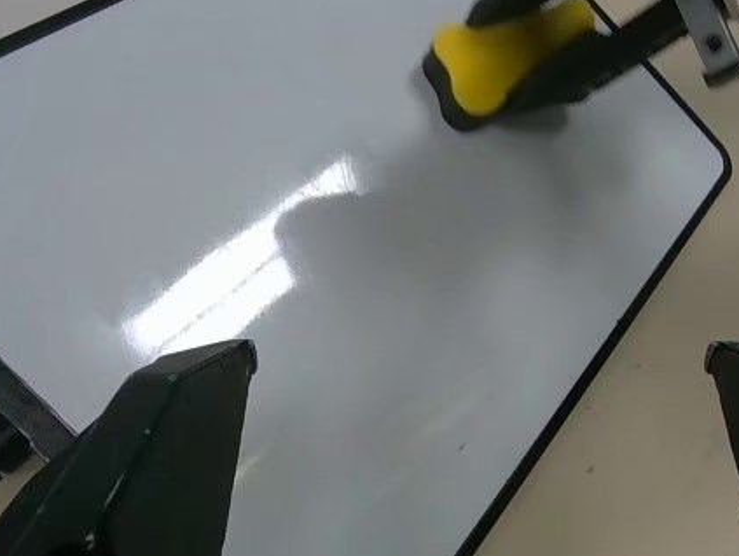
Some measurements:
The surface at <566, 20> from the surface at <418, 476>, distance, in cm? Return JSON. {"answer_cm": 17.9}
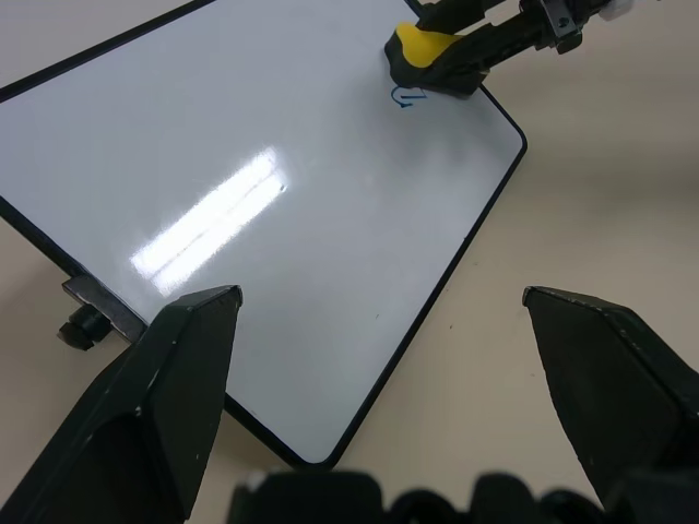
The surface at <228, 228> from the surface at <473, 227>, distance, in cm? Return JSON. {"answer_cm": 14.9}
